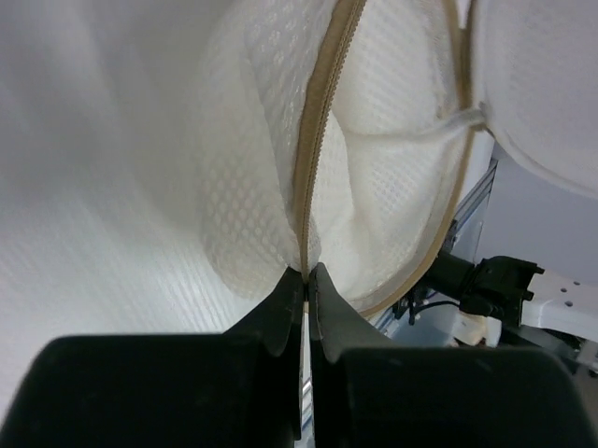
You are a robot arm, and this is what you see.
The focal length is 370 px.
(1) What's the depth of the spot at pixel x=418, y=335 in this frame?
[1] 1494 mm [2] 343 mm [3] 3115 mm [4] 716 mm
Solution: 4
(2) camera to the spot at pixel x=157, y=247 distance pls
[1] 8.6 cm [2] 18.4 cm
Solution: 2
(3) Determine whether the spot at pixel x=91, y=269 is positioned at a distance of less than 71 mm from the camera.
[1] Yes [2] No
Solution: 2
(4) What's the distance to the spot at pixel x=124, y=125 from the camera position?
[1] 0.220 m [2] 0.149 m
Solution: 2
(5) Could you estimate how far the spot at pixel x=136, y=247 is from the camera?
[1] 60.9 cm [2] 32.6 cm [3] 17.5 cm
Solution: 3
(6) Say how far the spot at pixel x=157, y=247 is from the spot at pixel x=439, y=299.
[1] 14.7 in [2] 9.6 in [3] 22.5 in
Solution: 3
